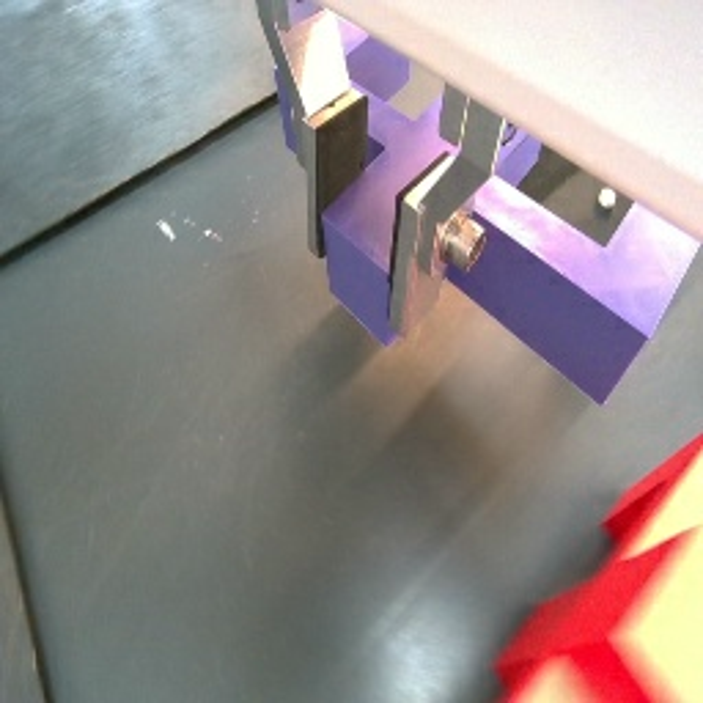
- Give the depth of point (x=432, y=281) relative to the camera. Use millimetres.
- about 140mm
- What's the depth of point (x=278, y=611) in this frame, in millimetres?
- about 187mm
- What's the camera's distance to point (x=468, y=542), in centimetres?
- about 19.7cm
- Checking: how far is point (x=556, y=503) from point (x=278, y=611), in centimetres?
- about 13.4cm
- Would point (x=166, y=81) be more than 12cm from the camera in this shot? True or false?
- true
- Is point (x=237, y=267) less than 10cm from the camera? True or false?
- false
